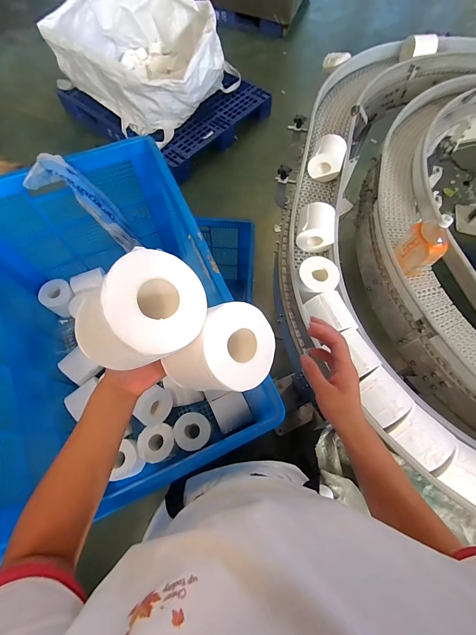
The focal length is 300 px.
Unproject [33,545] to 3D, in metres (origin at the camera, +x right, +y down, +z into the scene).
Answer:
(-0.229, 0.254, 0.330)

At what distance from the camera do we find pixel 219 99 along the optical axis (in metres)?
2.294

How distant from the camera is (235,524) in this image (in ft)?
0.874

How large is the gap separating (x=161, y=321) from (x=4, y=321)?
2.462 ft

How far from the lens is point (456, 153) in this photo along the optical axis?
1.692 metres

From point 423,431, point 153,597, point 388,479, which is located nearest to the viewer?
point 153,597

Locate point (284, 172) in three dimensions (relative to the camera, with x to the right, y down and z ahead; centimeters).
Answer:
(15.1, -47.5, 96.5)

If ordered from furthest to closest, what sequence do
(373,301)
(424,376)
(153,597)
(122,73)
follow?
(122,73)
(373,301)
(424,376)
(153,597)

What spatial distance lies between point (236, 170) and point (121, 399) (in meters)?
2.422

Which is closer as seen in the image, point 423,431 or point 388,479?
point 388,479

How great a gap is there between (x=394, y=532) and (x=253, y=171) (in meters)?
2.675

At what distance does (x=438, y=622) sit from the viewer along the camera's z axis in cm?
18.9

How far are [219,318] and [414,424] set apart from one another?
0.559 metres

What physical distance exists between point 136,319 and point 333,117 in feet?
4.500

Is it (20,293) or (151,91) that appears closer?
(20,293)

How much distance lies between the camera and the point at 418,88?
1.394 m

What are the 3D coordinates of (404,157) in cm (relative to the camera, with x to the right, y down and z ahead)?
(62.6, -60.2, 110.9)

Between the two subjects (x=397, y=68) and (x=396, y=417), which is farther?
(x=397, y=68)

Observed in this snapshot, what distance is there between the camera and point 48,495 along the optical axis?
0.349 meters

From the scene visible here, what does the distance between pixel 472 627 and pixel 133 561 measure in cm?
25.8

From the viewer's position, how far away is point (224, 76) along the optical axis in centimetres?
228.4

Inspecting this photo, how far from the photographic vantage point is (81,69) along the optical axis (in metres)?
1.936

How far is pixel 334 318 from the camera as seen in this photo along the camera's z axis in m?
0.731
